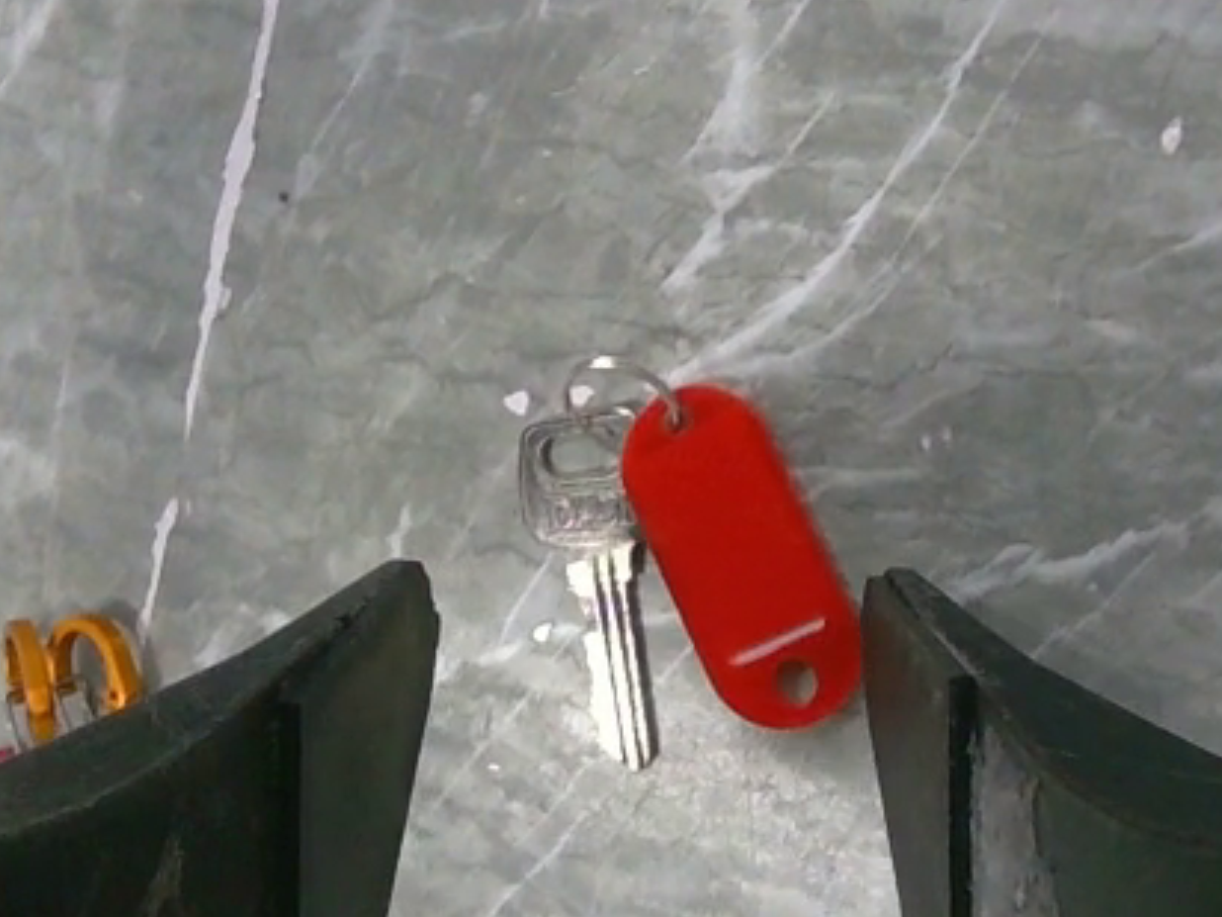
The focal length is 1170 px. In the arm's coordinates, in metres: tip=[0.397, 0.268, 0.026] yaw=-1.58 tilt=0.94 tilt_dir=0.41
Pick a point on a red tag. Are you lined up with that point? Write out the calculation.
Red tag: at (701, 538)
Where the gripper would land, going straight down: (693, 570)
Error right in the image: about 0.001 m
Error up in the image: about 0.005 m
Image right, in the arm's axes = (cos(yaw), sin(yaw)) = (cos(-1.58), sin(-1.58)) = (-0.009, -1.000)
Image up, in the arm's axes = (-sin(yaw), cos(yaw)) = (1.000, -0.009)
Move = error right * image right + error up * image up = 0.001 * (-0.009, -1.000) + 0.005 * (1.000, -0.009) = (0.005, -0.001) m
Goal = tip + move = (0.397, 0.268) + (0.005, -0.001) = (0.402, 0.267) m
Length of the move = sqrt(0.005^2 + (-0.001)^2) = 0.005 m
Lined up (within 0.02 m)? 0.005 < 0.02, so yes
